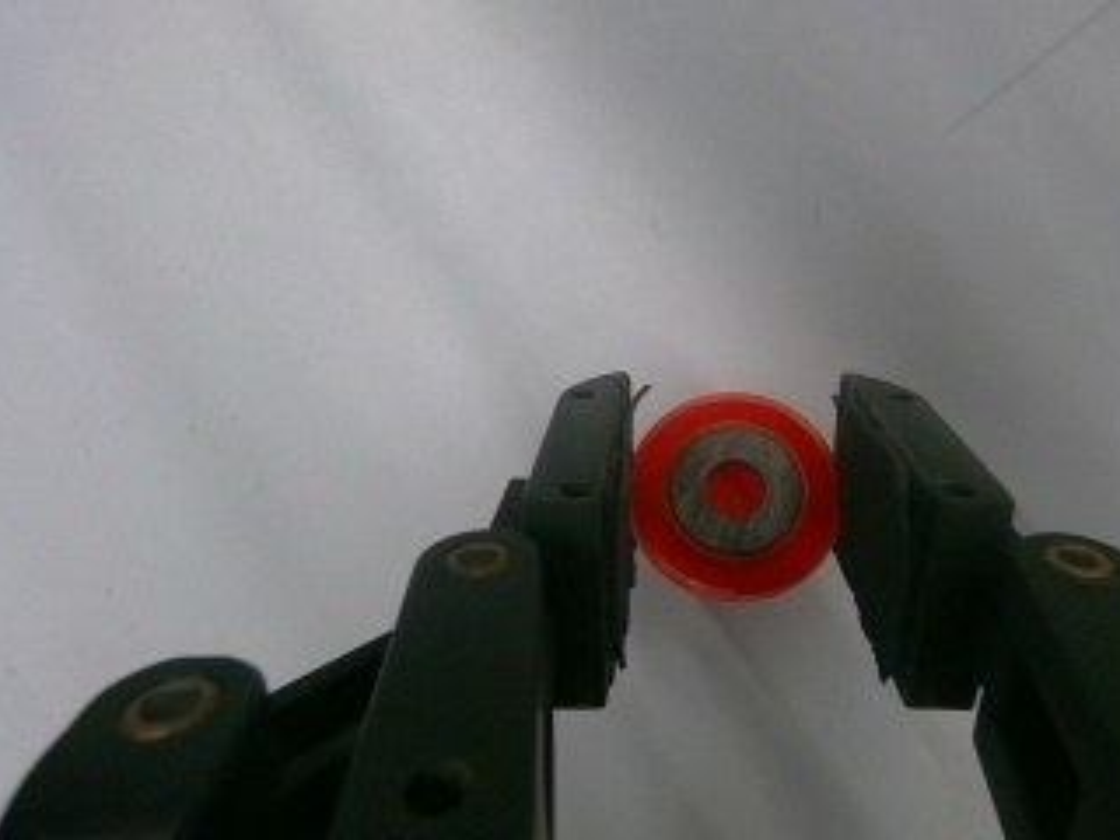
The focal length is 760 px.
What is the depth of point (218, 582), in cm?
13.3
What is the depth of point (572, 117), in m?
0.144
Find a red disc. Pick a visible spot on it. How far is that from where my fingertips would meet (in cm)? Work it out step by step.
Where the fingertips would meet: at (734, 464), depth ≈ 11.2 cm
Red disc: at (719, 575), depth ≈ 8.8 cm
Ahead = object depth − fingertip depth = 8.8 − 11.2 = -2.4 cm
Right of the fingertips ≈ -0.4 cm
Down from the fingertips ≈ 1.2 cm
Straight-line distance = √(ahead² + right² + down²) = √((-2.4)² + (-0.4)² + 1.2²) = 2.7 cm
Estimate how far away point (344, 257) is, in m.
0.142
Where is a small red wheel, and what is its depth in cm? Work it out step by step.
Position in the image: (733, 470)
Edges: (721, 397), (745, 595)
Size in pixels = √((745 − 721)² + (595 − 397)²) = 199 px
Real size ≈ 2.3 cm
Depth = focal length × real size / size in pixels = 760 × 2.3 / 199 = 8.8 cm
